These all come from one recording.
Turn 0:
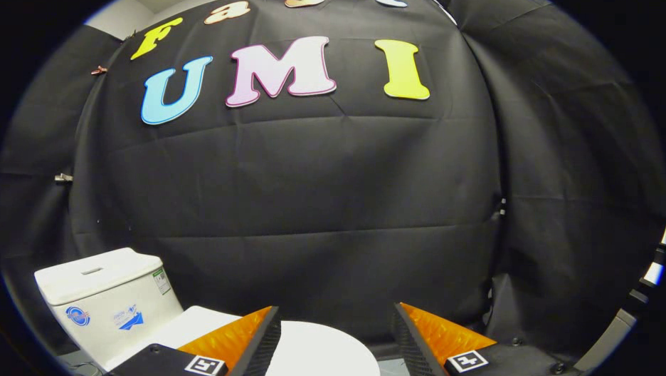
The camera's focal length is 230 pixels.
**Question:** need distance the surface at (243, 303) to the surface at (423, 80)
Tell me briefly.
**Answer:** Straight line: 102.2 centimeters.

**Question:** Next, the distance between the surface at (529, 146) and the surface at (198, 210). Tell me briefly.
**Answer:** Around 105.1 centimeters, point to point.

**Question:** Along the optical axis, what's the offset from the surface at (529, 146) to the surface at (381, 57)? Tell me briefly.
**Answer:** The surface at (381, 57) sits 13.7 centimeters further back.

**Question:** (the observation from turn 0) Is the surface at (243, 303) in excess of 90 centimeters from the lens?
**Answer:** nope

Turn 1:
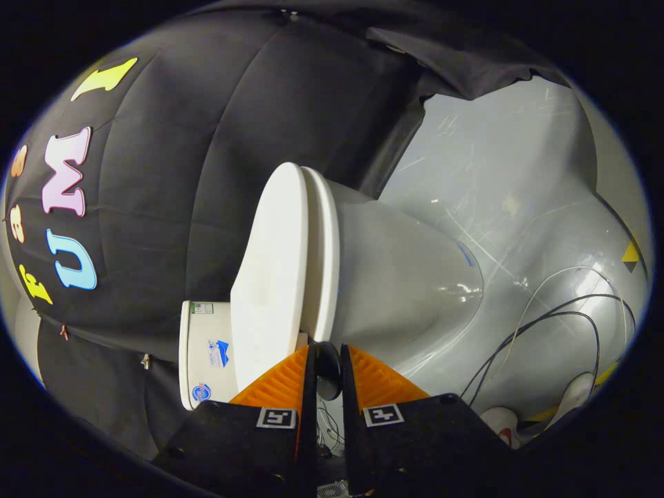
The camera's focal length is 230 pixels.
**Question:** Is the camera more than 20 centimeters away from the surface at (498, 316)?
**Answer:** yep

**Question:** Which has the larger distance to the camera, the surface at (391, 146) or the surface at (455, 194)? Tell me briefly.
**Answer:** Looks like the surface at (391, 146).

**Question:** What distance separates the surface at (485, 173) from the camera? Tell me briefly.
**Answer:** It's 43.0 centimeters away.

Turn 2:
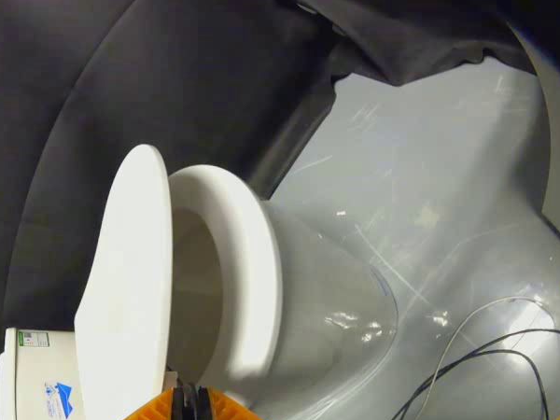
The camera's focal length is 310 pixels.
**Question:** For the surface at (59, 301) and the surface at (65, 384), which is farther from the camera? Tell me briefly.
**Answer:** The surface at (59, 301) is deeper.

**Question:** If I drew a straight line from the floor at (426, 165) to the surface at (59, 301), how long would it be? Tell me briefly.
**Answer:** ~97.2 centimeters

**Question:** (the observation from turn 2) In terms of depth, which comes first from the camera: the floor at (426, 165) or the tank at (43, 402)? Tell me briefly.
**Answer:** It looks like the tank is nearer.

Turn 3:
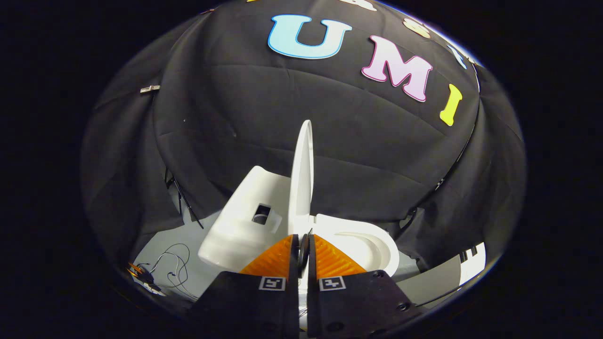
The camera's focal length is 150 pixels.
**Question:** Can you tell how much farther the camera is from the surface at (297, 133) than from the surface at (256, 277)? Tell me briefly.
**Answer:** Looks like 55.7 centimeters.

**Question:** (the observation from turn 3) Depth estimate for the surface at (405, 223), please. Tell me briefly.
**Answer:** I'd estimate 105.7 centimeters.

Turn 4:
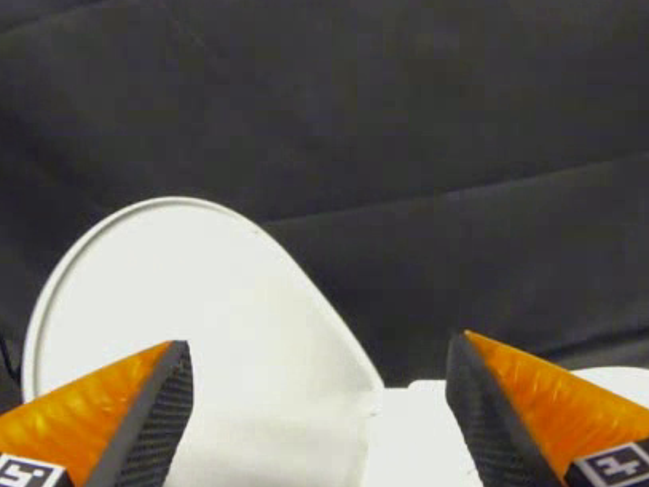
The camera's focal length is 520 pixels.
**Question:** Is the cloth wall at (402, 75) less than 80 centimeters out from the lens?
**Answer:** yep

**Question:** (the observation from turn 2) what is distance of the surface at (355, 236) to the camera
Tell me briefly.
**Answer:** That's 63.4 centimeters.

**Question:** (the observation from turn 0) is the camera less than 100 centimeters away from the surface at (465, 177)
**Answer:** yep

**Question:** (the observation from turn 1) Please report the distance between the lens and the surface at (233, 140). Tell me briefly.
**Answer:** Around 50.6 centimeters.

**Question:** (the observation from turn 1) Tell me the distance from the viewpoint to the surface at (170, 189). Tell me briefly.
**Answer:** Roughly 51.5 centimeters from the viewpoint.

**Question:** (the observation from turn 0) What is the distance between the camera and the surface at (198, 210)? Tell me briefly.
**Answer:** About 63.0 centimeters from the camera.

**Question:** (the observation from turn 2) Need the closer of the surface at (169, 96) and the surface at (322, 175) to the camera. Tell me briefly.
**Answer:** That would be the surface at (169, 96).

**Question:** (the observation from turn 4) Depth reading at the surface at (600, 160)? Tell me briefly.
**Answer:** Its depth is about 64.3 centimeters.

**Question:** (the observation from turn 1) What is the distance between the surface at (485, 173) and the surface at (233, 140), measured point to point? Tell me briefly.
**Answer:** Straight line: 65.3 centimeters.

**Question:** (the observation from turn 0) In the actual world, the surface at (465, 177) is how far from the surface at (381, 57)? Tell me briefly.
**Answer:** About 53.3 centimeters apart.

